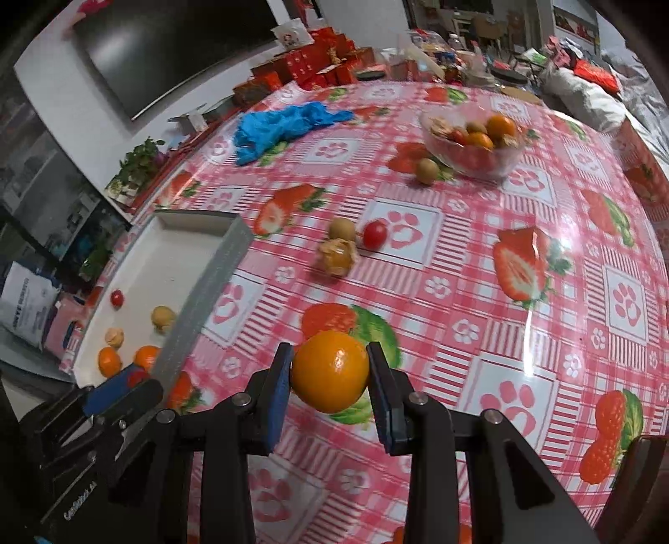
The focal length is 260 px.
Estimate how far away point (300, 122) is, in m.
0.365
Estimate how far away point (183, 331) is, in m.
0.203
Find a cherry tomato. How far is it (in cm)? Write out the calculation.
Location: (375, 233)
Opposite edges: (373, 250), (376, 220)
Apparent size = sqrt((376 - 373)**2 + (250 - 220)**2) = 30 px
Real size ~ 2.5 cm
Distance = focal length * real size / apparent size = 260 * 2.5 / 30 = 21.7 cm
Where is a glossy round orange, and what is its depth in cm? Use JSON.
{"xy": [145, 355], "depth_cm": 18.7}
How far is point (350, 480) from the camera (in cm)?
13.0
